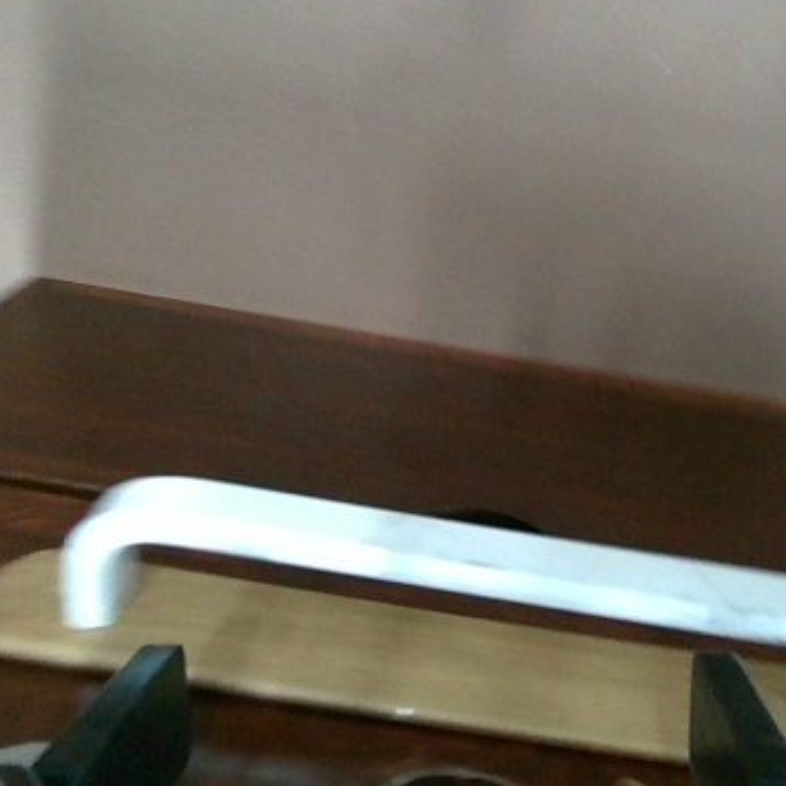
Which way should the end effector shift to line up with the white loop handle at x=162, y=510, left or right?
Left, I think.

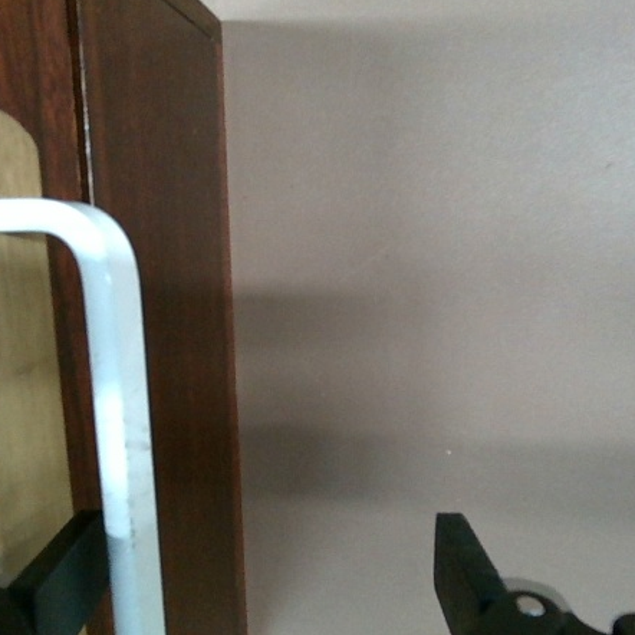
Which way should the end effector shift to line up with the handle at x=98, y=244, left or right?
Left, I think.

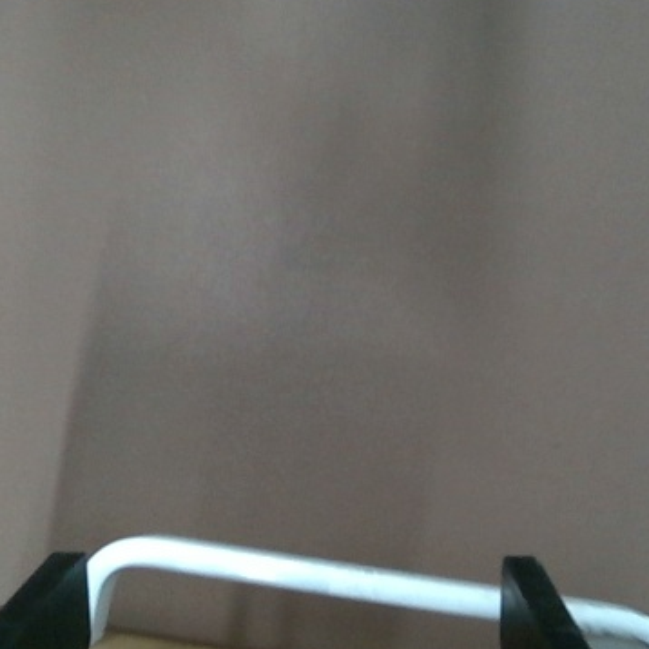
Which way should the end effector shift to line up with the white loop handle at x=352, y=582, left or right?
Right, I think.

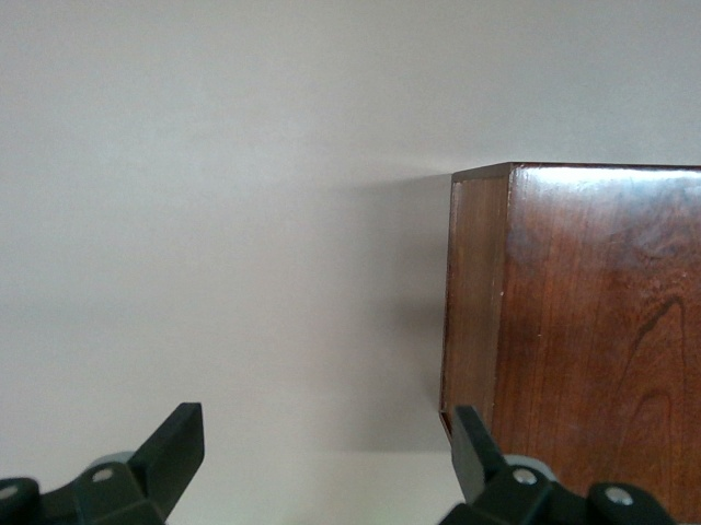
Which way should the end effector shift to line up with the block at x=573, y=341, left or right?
Right, I think.

